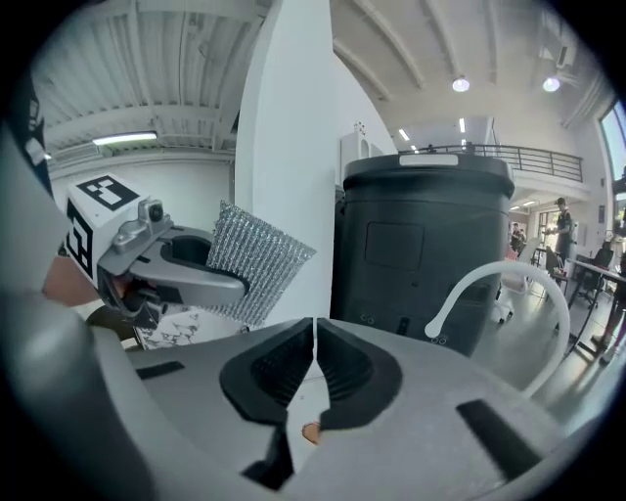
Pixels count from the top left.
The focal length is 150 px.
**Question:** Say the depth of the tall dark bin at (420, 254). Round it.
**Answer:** roughly 34 cm

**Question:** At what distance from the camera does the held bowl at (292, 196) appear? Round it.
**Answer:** not in view

